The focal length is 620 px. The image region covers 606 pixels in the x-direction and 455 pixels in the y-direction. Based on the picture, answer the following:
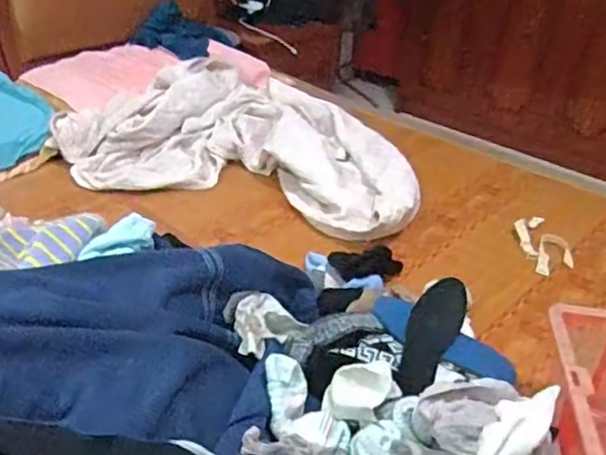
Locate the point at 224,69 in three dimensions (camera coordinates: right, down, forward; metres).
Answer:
(-0.229, -0.456, 1.806)

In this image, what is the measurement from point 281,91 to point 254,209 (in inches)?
16.93

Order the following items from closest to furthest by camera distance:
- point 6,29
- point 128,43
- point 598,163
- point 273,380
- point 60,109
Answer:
point 273,380 < point 60,109 < point 6,29 < point 128,43 < point 598,163

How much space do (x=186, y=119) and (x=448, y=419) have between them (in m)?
1.014

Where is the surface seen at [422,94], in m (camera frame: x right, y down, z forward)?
(0.495, -0.559, 2.723)

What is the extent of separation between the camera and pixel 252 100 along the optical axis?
63.55 inches

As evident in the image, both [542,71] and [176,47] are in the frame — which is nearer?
[176,47]

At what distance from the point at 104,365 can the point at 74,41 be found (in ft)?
4.693

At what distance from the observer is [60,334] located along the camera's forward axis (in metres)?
0.666

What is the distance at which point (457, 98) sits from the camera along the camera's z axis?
8.594ft

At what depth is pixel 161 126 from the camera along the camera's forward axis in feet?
4.793

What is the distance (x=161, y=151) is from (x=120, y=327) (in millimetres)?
810

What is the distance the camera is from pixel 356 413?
82.6 cm

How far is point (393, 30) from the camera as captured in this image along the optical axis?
2.704m

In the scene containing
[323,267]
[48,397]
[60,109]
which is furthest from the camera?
[60,109]

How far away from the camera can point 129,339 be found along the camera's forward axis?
0.710 m

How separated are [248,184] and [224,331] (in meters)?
0.644

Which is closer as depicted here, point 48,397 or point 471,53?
point 48,397

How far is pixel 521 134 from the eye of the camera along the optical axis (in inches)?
97.08

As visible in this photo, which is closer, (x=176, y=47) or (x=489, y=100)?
(x=176, y=47)

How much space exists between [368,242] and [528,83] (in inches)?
58.95

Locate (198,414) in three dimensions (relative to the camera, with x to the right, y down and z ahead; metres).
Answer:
(-0.121, 0.216, 0.696)

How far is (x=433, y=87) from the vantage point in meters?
2.684
